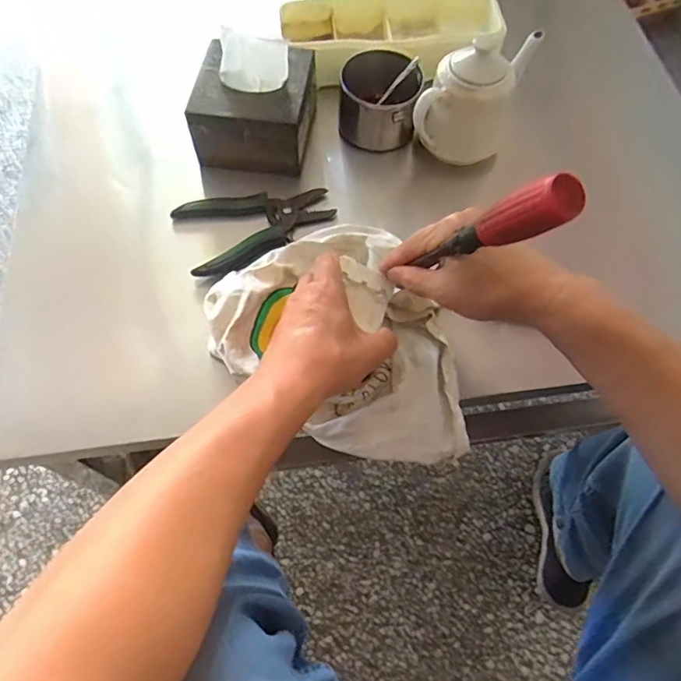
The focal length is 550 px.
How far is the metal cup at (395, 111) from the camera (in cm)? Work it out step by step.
Endpoints: (381, 49), (381, 152)
Actual span ≈ 11.8 cm
Span in pixels = 152 − 49 = 103 px
Depth = focal length × actual span ÷ span in pixels = 550 × 11.8 ÷ 103 = 63.0 cm
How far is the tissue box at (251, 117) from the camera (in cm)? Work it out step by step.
Endpoints: (218, 39), (218, 168)
Actual span ≈ 13.8 cm
Span in pixels = 168 − 39 = 129 px
Depth = focal length × actual span ÷ span in pixels = 550 × 13.8 ÷ 129 = 58.8 cm
